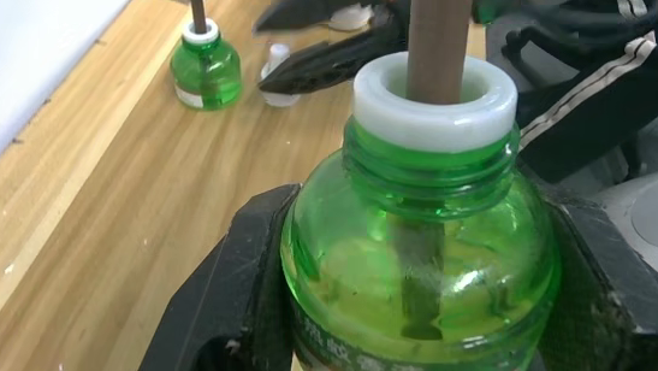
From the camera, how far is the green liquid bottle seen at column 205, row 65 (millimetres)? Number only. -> 297
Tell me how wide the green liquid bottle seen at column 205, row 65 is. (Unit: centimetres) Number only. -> 4.3
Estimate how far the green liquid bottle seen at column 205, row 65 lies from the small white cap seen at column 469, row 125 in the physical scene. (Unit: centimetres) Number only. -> 26.7
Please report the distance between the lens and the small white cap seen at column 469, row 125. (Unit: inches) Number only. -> 2.4
